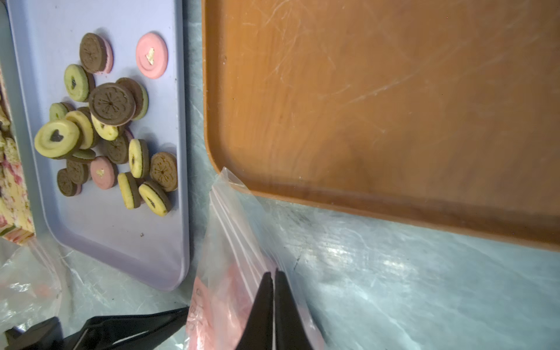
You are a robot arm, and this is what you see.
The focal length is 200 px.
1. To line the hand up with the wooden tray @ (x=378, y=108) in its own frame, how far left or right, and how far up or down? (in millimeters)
right 56 mm, up 68 mm
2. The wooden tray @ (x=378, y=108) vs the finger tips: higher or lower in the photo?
higher
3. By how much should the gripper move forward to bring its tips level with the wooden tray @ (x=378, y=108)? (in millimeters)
approx. 48 mm
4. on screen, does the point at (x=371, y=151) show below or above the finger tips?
above
